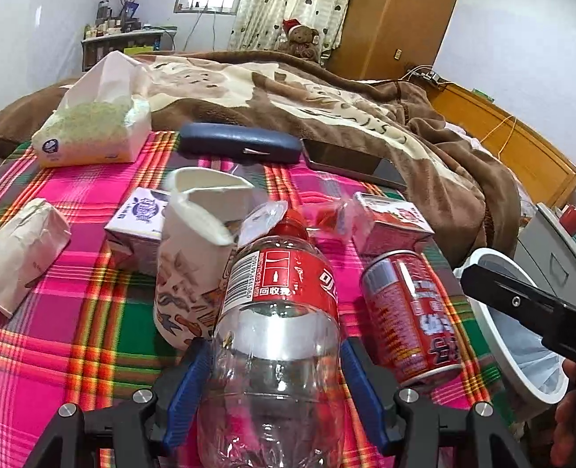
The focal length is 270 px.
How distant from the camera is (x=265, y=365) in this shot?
0.08 metres

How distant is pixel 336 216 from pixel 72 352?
8.45 inches

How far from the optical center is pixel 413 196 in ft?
2.05

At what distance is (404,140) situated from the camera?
2.323ft

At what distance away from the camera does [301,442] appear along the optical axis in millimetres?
69

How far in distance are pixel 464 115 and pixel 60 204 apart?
6.117 feet

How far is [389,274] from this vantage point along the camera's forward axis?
16.2 centimetres

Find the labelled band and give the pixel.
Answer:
[280, 280]

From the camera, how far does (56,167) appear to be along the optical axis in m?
0.23

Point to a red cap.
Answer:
(296,226)

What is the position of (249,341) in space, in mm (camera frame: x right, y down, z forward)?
(-14, 38, 90)

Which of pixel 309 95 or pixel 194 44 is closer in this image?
pixel 309 95

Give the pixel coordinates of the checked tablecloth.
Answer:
(37, 359)

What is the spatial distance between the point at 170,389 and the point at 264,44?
8.865 feet

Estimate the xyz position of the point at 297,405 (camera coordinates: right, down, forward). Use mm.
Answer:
(4, 54, 75)

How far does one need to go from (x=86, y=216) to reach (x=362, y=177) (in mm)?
324

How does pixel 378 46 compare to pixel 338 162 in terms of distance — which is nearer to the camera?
pixel 338 162

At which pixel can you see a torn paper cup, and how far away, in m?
(191,280), 0.111 m

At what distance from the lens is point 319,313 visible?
101 mm

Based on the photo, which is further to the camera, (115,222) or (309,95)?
(309,95)

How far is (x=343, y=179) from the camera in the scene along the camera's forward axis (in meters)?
0.34
